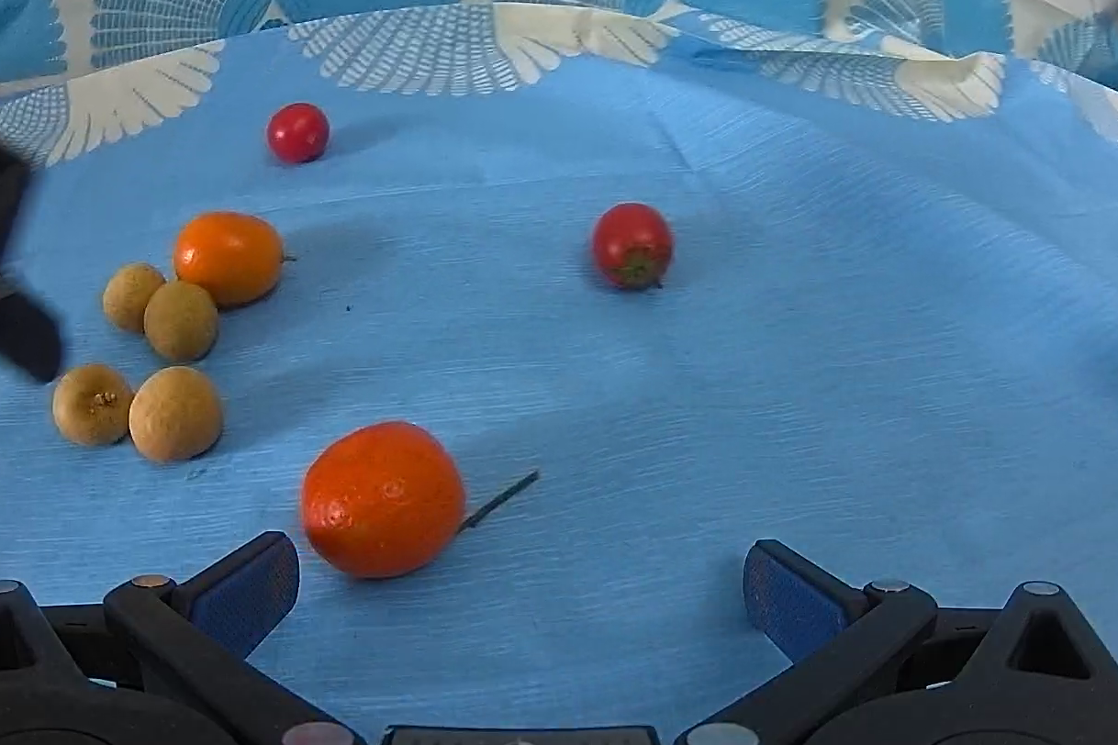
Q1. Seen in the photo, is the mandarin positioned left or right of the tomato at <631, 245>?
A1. left

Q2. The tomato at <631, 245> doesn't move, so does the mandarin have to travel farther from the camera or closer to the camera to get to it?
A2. farther

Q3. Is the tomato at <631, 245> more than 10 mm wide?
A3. yes

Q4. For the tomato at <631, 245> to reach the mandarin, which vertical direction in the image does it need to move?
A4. down

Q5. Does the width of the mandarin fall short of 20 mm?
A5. no

